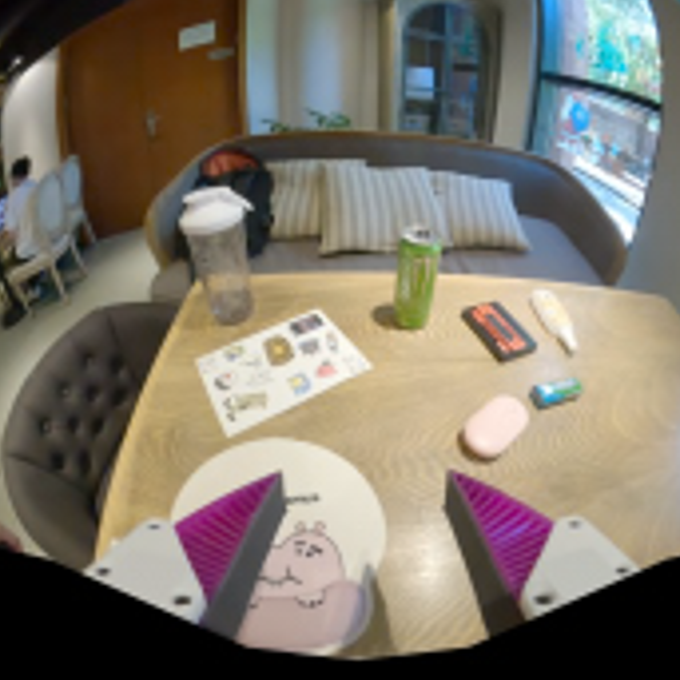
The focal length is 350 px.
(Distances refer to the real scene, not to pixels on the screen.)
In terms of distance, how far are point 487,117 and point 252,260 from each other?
2257mm

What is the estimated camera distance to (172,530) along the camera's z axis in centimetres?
9.4

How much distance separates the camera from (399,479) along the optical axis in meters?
0.356

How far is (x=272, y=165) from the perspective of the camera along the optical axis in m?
1.378

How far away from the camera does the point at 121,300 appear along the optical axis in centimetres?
197.8

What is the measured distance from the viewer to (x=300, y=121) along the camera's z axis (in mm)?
2381

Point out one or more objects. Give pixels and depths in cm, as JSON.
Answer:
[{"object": "pale pink mouse", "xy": [499, 423], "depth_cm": 37.6}, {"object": "grey chair", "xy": [73, 411], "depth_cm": 57.5}, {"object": "dark red box", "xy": [503, 328], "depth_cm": 51.2}, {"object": "wooden table", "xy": [371, 387], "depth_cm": 45.1}, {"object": "sofa", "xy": [467, 264], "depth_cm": 111.1}, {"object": "green can", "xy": [415, 280], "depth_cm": 46.9}]

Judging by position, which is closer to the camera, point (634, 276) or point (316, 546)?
point (316, 546)

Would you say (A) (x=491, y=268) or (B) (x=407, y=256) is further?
(A) (x=491, y=268)

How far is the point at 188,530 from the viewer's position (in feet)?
0.317

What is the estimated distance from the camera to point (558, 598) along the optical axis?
52 mm

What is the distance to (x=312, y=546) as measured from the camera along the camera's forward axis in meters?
0.298

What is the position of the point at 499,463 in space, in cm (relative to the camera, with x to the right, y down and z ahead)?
(18.5, 14.5, 36.0)

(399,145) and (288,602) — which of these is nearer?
(288,602)

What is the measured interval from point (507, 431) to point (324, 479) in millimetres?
220

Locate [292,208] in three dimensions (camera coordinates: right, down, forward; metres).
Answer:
(-0.187, -0.504, 1.265)

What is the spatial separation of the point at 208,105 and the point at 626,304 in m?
3.059

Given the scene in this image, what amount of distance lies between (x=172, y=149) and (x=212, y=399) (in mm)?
2951
